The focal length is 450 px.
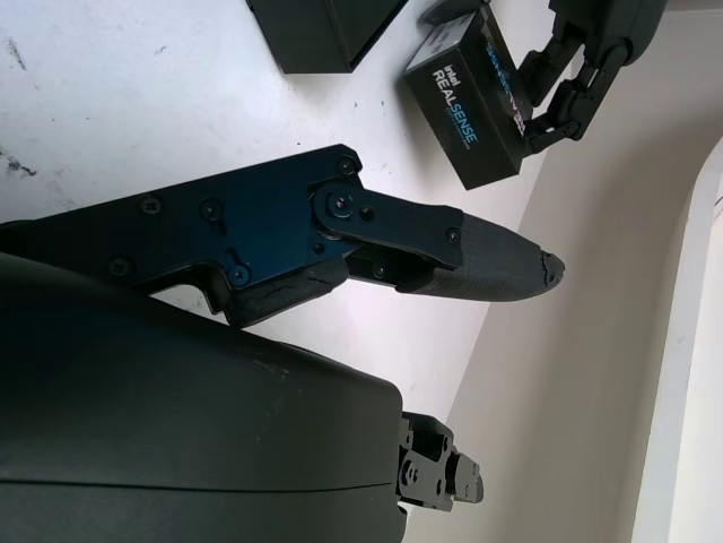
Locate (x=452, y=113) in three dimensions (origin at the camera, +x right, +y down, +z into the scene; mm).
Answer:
(54, -105, 293)

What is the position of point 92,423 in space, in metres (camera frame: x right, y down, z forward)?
(-0.032, 0.018, 0.051)

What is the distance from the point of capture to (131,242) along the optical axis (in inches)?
2.84

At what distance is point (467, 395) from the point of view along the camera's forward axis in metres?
0.676

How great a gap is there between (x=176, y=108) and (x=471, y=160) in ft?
0.698

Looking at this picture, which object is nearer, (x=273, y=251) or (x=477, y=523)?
(x=273, y=251)

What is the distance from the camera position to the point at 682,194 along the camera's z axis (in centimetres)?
74.5

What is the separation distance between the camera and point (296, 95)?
21.4 centimetres

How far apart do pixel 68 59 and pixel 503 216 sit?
1.885ft

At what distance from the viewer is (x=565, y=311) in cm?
71.5

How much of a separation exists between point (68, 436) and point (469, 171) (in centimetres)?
31.1

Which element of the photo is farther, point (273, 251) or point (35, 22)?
point (35, 22)

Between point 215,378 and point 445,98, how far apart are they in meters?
0.265

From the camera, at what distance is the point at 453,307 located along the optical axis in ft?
1.691

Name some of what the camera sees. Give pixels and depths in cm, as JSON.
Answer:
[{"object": "lid", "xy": [469, 102], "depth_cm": 28.3}]

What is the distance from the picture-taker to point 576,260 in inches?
29.21

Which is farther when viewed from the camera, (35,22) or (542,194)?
(542,194)

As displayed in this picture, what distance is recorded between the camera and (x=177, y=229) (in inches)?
2.96
